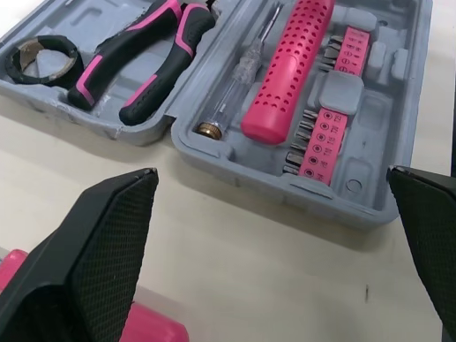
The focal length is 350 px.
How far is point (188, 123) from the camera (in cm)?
17.8
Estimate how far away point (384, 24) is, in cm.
24.8
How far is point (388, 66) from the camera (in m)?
0.212
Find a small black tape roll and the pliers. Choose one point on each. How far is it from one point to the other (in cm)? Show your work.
Small black tape roll: pixel (21, 56), depth: about 21.2 cm
Pliers: pixel (186, 11), depth: about 23.0 cm
Offset in the image plane: about 10.4 cm
Depth offset = 23.0 - 21.2 = 1.8 cm
Straight-line distance = sqrt(offset in the image plane^2 + depth offset^2) = sqrt(10.4^2 + 1.8^2) = 10.6 cm
